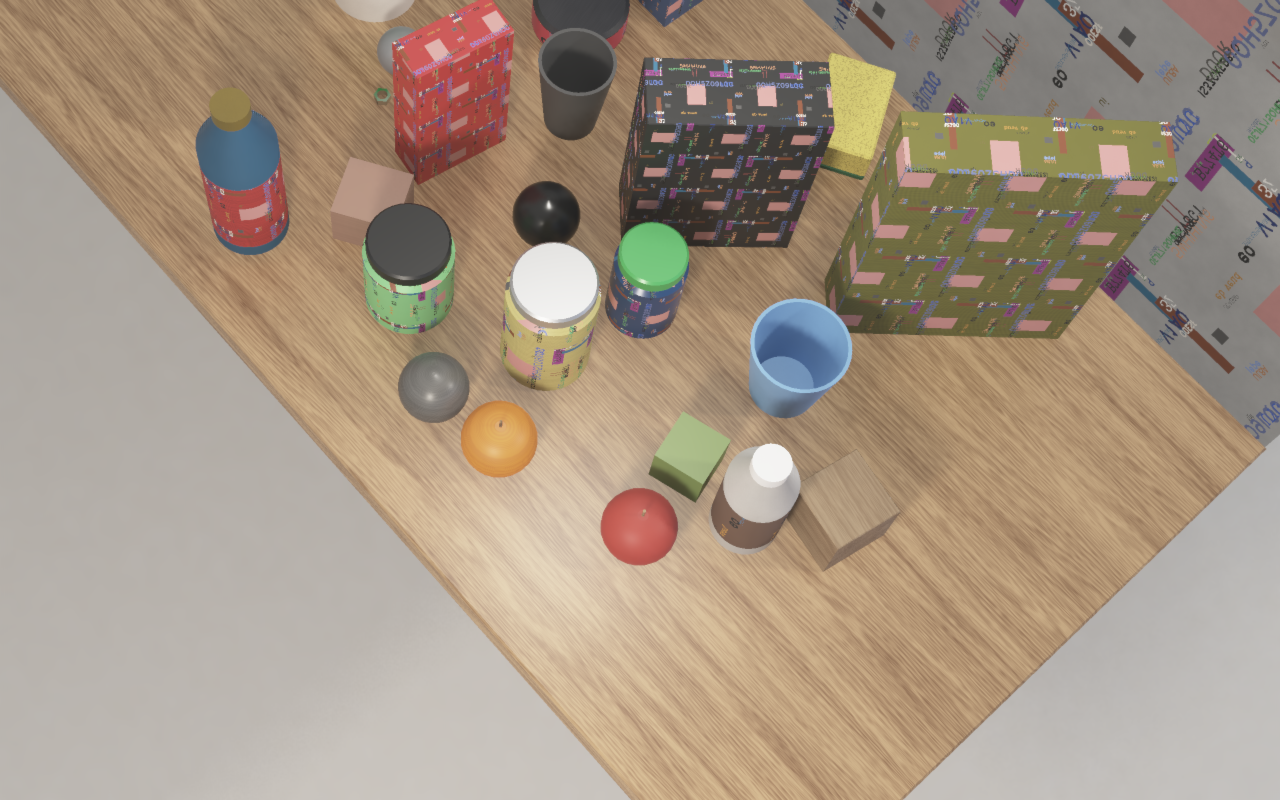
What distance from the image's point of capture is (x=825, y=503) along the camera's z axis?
1.451m

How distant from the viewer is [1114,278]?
201.2cm

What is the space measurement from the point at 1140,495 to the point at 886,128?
39.0cm

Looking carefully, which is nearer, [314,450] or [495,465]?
[495,465]

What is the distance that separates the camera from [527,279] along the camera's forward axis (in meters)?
1.413

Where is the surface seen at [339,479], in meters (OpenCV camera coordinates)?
(-0.348, 0.092, 2.170)

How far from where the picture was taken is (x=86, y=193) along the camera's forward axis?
2.273 metres

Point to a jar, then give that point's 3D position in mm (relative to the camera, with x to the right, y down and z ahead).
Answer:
(408, 268), at (-178, -101, 1442)

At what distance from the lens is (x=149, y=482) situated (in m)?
2.144

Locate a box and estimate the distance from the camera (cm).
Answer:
(995, 222), 139.3 cm

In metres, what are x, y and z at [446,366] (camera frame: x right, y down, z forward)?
(-0.152, -0.026, 1.468)

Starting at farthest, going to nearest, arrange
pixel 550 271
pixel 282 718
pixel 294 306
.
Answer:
pixel 282 718 > pixel 294 306 > pixel 550 271

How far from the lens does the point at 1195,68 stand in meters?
1.707

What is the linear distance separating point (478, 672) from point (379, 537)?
0.195m

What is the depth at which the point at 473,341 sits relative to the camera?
60.51 inches

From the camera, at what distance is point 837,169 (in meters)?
1.629

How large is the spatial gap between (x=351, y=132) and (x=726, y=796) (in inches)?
25.18

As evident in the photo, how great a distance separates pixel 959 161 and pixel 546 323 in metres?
0.327

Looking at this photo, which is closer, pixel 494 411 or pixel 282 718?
pixel 494 411
